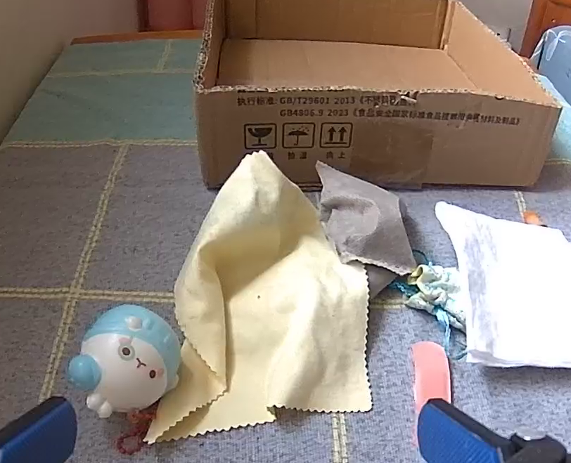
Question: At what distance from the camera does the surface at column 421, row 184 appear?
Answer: 367mm

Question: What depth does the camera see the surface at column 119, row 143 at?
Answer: 396mm

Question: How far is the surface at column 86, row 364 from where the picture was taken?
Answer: 207mm

